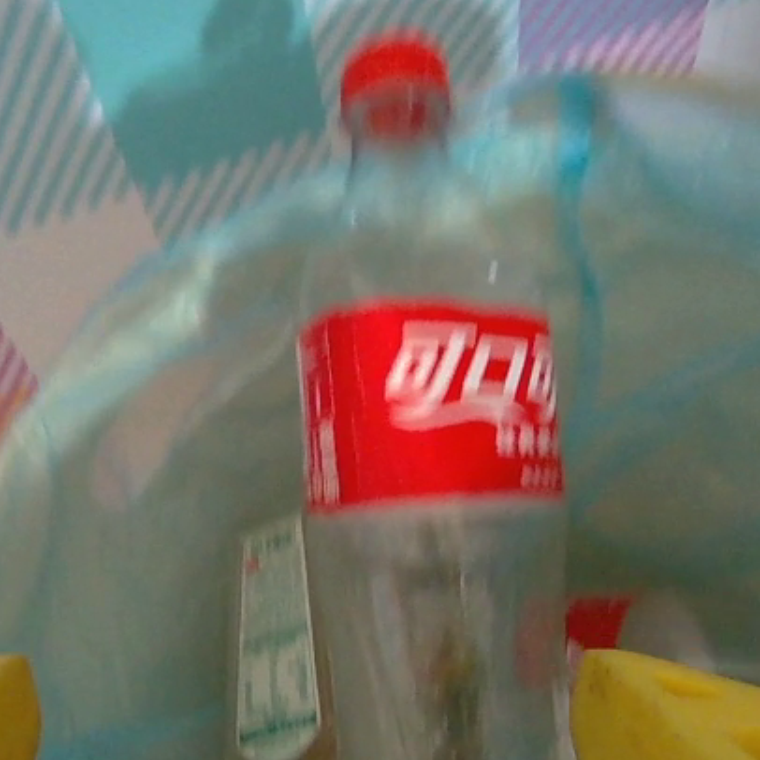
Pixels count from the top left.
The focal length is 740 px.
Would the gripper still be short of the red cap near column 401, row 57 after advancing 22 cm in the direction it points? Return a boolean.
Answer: false
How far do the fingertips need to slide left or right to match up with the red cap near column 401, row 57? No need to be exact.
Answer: right by 3 cm
